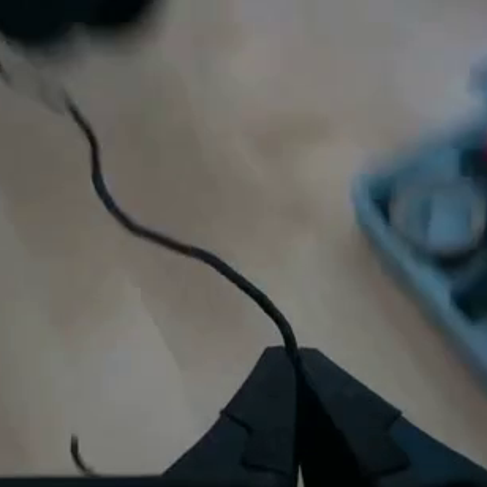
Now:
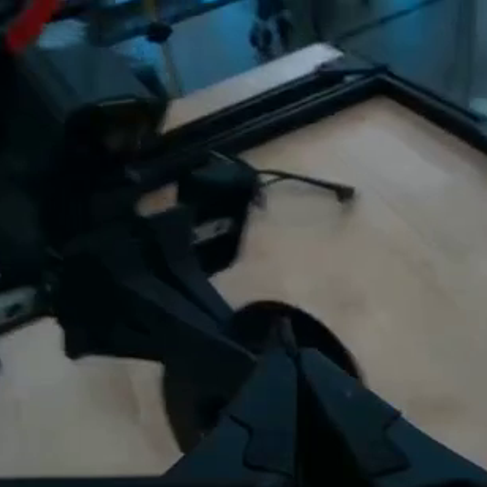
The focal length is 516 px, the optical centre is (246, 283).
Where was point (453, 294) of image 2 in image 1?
[340, 25]
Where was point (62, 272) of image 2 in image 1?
out of view
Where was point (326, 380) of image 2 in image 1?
on the gripper
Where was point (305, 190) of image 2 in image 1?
out of view
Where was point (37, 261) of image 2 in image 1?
out of view
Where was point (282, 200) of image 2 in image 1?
out of view
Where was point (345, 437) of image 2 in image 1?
on the gripper
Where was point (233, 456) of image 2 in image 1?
on the gripper
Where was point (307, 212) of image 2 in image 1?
out of view
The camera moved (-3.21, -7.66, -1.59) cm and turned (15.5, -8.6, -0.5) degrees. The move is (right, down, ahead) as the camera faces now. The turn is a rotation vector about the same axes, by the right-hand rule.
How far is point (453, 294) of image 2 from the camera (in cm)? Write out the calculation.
In image 1: (340, 25)
Lens distortion: small
Corrected for the turn = (340, 25) rotated by (-15.5, 8.6, 0.5) degrees = (412, 177)
Parallax in y = 177 - 294 = -117 px
Pixels from centre = 177 - 283 = -106 px
Depth = (focal length * move down - pixels from centre * move ahead) / parallax = (516 * (-7.66) - (-106) * (-1.59)) / (-117) = (-3952.56 - 168.54) / (-117) = -4121.1 / (-117) = 35.2 cm
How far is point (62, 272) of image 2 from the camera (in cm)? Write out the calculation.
In image 1: out of view, so can't triangulate
Depth: about 19.6 cm
